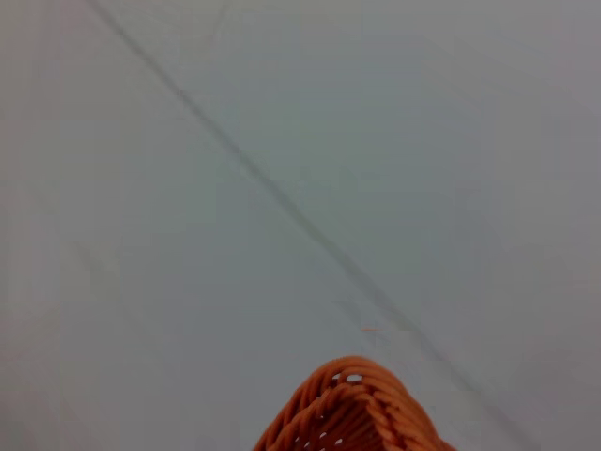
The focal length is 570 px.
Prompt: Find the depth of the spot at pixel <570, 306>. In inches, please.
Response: 12.2 in

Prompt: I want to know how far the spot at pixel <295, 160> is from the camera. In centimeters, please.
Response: 39.1 cm

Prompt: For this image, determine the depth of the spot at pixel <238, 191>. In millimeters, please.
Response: 407 mm

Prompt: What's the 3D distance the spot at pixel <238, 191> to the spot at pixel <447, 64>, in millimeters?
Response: 164 mm

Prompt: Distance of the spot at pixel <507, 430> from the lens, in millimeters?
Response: 314 mm

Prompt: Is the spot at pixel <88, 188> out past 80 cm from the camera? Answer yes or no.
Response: no

